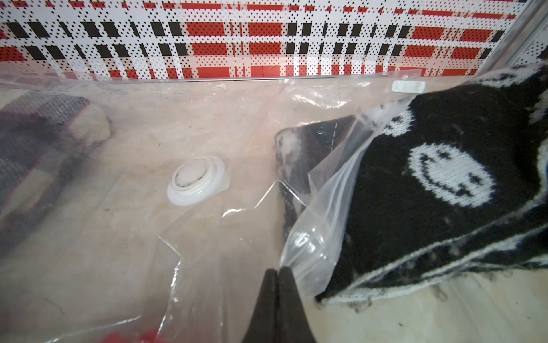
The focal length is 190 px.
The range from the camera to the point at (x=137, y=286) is 159 millimetres.
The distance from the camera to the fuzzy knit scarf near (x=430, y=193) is 153 millimetres.
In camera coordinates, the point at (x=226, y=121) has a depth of 304 millimetres.
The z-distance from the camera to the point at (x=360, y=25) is 406 millimetres.
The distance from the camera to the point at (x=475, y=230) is 135 millimetres.
